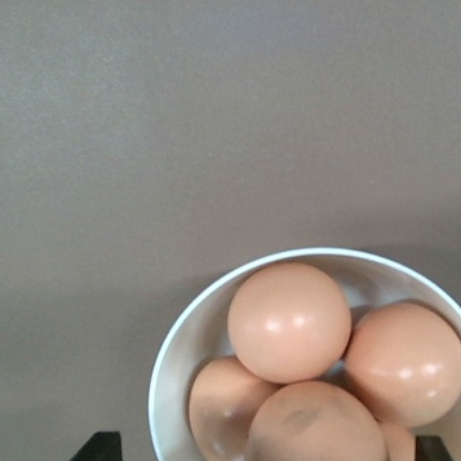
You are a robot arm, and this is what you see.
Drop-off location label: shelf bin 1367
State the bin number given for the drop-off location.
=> The drop-off bin number is 1367.
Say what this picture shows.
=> It shows a white bowl of brown eggs on a plain grey-brown surface, with dark gripper tips at the bottom edge.
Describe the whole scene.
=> A round white bowl holding several brown eggs sits in the lower right, partly cut off by the edge of the photo. The rest of the view is a plain grey-brown surface. Dark gripper tips show at the bottom edge.
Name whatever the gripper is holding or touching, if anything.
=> Nothing that can be seen.
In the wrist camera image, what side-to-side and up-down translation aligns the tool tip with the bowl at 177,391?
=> Left: 1.4 in; up: 0.4 in
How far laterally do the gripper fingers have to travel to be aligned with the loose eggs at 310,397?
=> Right: 0.5 in
